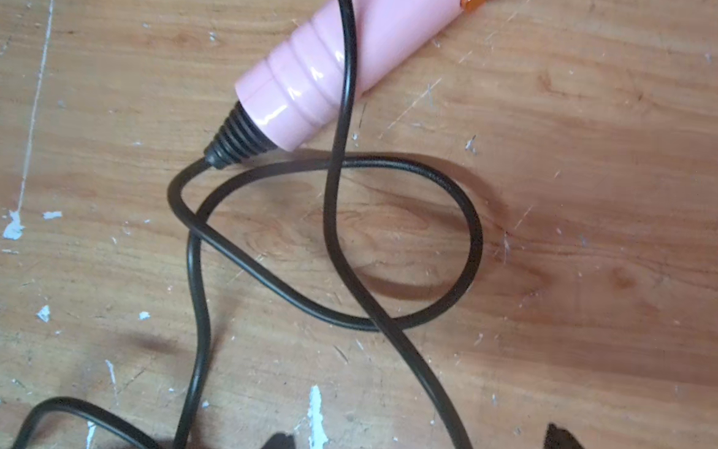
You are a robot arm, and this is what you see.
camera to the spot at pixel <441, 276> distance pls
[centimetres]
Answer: 16.9 centimeters
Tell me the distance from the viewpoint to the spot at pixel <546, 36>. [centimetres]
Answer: 17.0 centimeters
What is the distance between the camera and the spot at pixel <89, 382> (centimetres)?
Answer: 20.6 centimeters
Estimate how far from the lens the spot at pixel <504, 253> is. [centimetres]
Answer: 16.3 centimeters
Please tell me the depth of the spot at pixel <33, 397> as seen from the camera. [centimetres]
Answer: 21.2 centimeters
